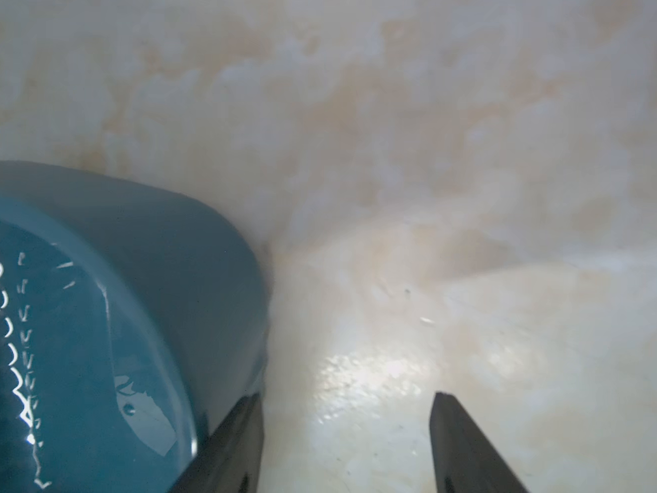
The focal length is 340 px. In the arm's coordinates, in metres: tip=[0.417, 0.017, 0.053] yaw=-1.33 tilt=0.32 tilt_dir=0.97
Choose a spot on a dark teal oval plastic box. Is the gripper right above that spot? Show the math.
Dark teal oval plastic box: at (72, 292)
Spot straight below the gripper: (373, 324)
Offset right in the picture ≈ -0.137 m
Offset up in the picture ≈ 0.002 m
Picture right, in the arm's axes = (cos(yaw), sin(yaw)) = (cos(-1.33), sin(-1.33)) = (0.238, -0.971)
Picture up, in the arm's axes = (-sin(yaw), cos(yaw)) = (0.971, 0.238)
Move = offset right · picture right + offset up · picture up = -0.137 · (0.238, -0.971) + 0.002 · (0.971, 0.238) = (-0.031, 0.134) m
Target = tip + move = (0.417, 0.017) + (-0.031, 0.134) = (0.386, 0.151) m
Distance to move = √((-0.031)² + 0.134²) = 0.138 m
Lined up (within 0.02 m)? 0.138 ≥ 0.02, so no
